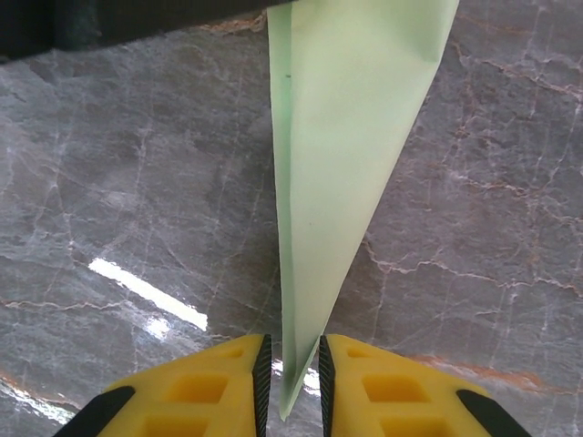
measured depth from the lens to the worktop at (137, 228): 10.0cm
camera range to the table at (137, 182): 9.9cm
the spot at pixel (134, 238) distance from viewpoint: 10.1cm
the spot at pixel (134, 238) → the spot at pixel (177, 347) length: 3.5cm
